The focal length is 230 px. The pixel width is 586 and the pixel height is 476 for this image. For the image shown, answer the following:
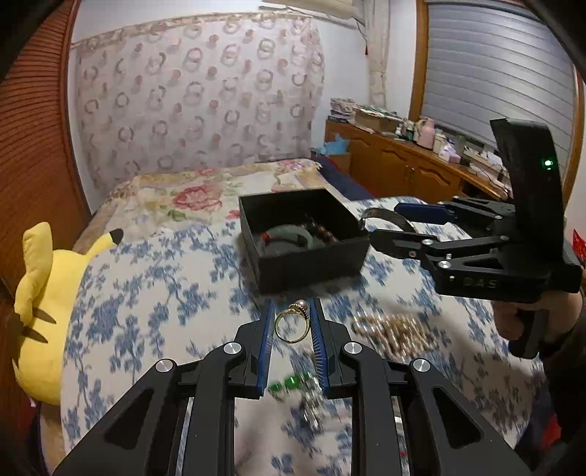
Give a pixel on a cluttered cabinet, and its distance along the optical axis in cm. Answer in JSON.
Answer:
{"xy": [403, 160], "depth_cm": 138.4}

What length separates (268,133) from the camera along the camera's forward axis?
192.4 centimetres

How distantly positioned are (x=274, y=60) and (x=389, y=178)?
145.4 cm

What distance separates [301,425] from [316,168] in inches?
53.94

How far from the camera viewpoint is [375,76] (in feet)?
5.173

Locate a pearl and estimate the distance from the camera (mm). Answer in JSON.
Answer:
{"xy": [291, 324], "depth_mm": 211}

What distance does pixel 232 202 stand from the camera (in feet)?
3.213

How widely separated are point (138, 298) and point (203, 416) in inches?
9.03

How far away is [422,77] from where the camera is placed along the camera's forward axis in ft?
4.230

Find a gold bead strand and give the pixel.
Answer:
(395, 330)

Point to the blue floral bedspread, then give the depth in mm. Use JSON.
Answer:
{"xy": [164, 293], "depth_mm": 226}

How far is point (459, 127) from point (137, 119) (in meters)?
2.620

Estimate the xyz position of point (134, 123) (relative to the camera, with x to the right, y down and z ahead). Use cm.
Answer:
(-133.0, -105.7, 133.0)

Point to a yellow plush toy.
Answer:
(44, 311)

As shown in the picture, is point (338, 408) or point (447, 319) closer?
point (338, 408)

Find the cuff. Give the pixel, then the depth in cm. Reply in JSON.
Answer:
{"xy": [381, 214], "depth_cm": 20.3}

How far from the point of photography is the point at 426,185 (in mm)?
1252

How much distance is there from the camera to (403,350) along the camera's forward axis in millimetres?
188

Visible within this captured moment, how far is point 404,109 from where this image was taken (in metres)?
1.586

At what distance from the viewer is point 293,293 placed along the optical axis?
0.795ft

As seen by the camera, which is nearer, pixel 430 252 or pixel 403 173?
pixel 430 252

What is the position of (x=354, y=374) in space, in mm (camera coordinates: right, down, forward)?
(22, 44, 69)

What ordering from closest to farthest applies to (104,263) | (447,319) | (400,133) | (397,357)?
(397,357)
(447,319)
(104,263)
(400,133)
